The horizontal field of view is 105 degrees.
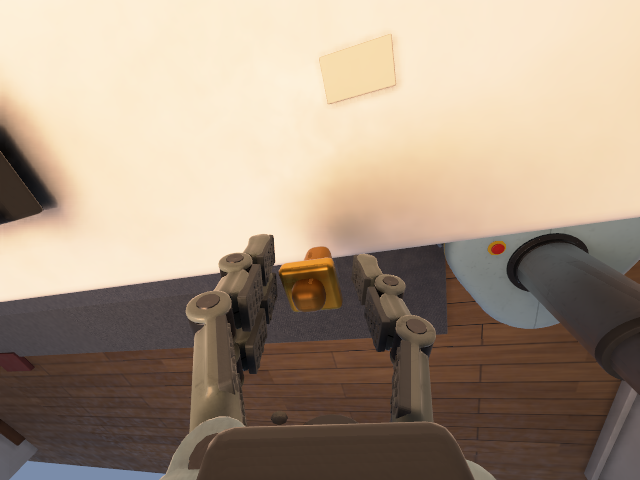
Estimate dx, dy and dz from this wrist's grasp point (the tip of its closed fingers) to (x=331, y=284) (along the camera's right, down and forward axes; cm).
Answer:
(1.0, 0.7, 0.7)

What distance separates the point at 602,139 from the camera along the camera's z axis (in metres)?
0.17

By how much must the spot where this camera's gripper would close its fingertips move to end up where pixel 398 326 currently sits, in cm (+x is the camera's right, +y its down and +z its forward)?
(3.4, 1.4, -4.8)

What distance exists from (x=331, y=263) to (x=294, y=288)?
2.7cm

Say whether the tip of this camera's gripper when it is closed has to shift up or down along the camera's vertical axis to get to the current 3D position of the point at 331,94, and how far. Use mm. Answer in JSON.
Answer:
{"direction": "up", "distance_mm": 128}

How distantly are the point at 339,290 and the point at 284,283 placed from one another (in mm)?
35

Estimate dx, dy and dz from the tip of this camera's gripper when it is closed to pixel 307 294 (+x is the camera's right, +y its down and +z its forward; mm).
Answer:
(-4, 12, -2)

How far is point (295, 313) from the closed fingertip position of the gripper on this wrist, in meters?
1.18

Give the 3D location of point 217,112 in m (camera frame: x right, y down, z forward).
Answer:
(-0.084, -0.105, 0.201)

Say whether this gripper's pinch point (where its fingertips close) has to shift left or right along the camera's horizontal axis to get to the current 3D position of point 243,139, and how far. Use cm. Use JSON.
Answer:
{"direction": "left", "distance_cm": 6.2}

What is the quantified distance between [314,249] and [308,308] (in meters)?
0.05

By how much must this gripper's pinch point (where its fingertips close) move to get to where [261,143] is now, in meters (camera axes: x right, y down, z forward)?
(-0.046, -0.102, 0.062)

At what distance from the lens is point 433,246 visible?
3.250ft

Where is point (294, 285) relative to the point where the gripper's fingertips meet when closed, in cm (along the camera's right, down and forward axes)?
(-1.2, 0.8, 0.6)

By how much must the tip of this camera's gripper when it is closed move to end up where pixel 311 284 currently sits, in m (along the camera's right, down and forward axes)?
(-0.002, 0.006, 0.001)

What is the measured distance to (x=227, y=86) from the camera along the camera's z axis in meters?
0.19

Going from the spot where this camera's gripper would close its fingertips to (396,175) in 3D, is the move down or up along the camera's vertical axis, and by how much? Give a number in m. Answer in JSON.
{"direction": "up", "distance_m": 0.073}

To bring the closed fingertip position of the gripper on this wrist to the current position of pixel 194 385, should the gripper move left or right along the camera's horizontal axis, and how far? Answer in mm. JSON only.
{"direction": "left", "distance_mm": 31}

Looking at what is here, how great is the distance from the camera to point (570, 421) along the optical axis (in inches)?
53.09

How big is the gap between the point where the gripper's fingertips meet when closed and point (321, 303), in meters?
0.02
